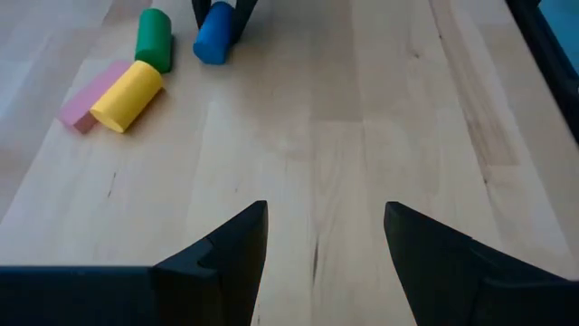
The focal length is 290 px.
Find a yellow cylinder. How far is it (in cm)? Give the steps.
Location: (115, 110)
Edges: (104, 124), (151, 67)
Span in the image = √((151 − 104)² + (124 − 67)²) = 74 px
True span ≈ 6.4 cm
Depth = focal length × true span / span in the image = 290 × 6.4 / 74 = 25.1 cm
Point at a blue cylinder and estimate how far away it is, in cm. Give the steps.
Location: (213, 36)
Edges: (200, 29), (230, 36)
Span in the image = √((230 − 200)² + (36 − 29)²) = 31 px
True span ≈ 2.8 cm
Depth = focal length × true span / span in the image = 290 × 2.8 / 31 = 26.2 cm
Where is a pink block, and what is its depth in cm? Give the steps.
Location: (75, 117)
Edges: (69, 126), (121, 61)
Span in the image = √((121 − 69)² + (126 − 61)²) = 83 px
True span ≈ 7.7 cm
Depth = focal length × true span / span in the image = 290 × 7.7 / 83 = 26.9 cm
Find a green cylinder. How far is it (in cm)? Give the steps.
Location: (154, 37)
Edges: (137, 40), (171, 40)
Span in the image = 171 − 137 = 34 px
True span ≈ 3.1 cm
Depth = focal length × true span / span in the image = 290 × 3.1 / 34 = 26.4 cm
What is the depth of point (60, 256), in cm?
21.1
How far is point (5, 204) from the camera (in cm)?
22.9
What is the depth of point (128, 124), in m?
0.253
